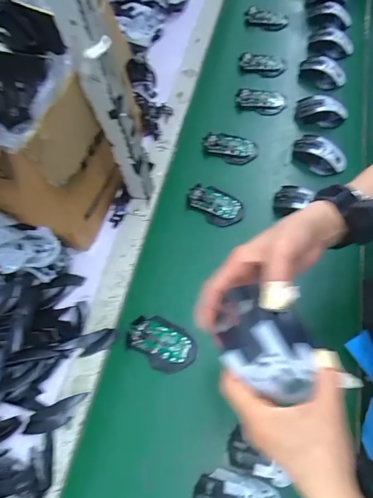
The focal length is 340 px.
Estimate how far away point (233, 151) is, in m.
0.723
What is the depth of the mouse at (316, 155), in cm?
71.0
